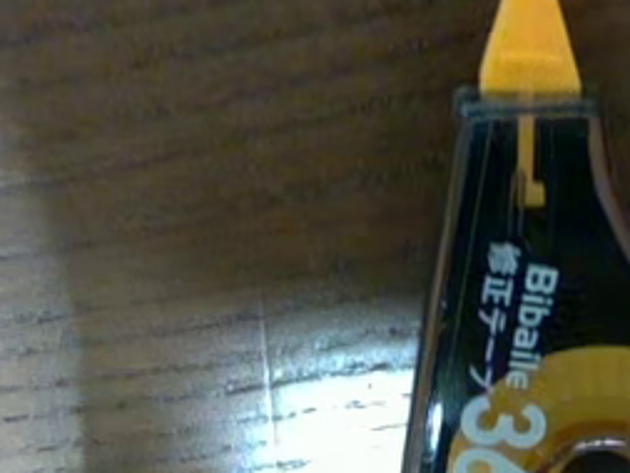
Ranking the surface at (x=282, y=409) and the surface at (x=501, y=292) by depth, the farther comes out as the surface at (x=282, y=409).
The depth of the correction tape at pixel (x=581, y=446) is 6.5 cm.
Seen from the camera, the surface at (x=28, y=75) lies at a depth of 8.0 cm.
Compared with the surface at (x=539, y=230), the surface at (x=46, y=469) is farther from the lens by 3.5 cm.
The surface at (x=105, y=327) sits 8.8 cm from the camera.
Relative to the camera, the surface at (x=394, y=53) sits at a depth of 7.3 cm.
